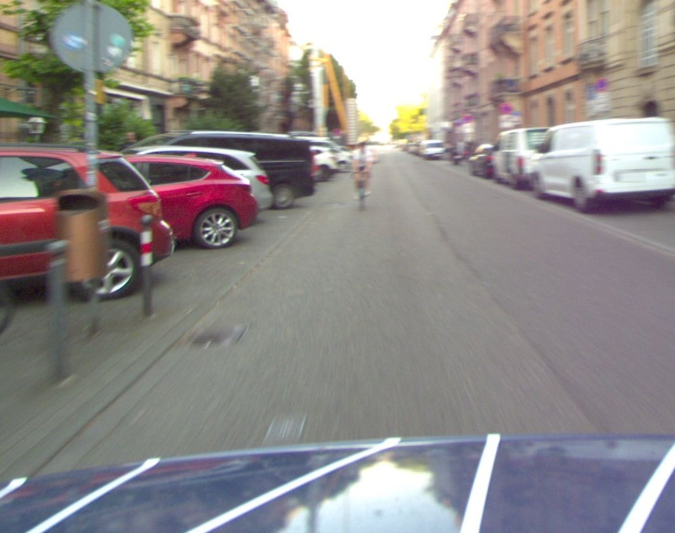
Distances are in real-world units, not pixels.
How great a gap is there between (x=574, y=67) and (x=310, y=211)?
1346 cm

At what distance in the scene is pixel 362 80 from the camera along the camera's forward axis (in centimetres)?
7329

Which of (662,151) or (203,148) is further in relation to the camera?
(203,148)

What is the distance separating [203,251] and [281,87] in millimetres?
61468

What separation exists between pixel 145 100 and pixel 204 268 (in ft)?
82.7

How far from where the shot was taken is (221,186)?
973 centimetres

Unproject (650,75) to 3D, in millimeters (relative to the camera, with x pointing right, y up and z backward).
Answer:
(9229, 5501, -14684)

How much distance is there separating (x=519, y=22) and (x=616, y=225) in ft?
80.4

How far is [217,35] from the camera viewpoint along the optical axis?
43.8 m

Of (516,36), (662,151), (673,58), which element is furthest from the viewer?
(516,36)

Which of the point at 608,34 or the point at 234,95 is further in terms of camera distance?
the point at 234,95

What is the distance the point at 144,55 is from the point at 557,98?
75.0 ft

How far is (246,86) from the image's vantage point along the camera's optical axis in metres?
37.9

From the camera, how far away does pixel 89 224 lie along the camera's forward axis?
17.5 feet

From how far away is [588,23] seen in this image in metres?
19.2

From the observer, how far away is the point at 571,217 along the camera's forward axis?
11159 mm

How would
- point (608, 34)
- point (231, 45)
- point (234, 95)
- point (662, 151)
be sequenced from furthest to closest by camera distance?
1. point (231, 45)
2. point (234, 95)
3. point (608, 34)
4. point (662, 151)

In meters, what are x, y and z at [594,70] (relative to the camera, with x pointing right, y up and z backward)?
(9.18, 6.93, -18.29)

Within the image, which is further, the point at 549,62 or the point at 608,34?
the point at 549,62

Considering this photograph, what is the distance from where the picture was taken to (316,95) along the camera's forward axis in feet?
202

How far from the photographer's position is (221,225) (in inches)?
381

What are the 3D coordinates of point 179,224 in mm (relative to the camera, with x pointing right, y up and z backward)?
(-2174, 685, -9368)

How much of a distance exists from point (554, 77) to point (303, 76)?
139 ft
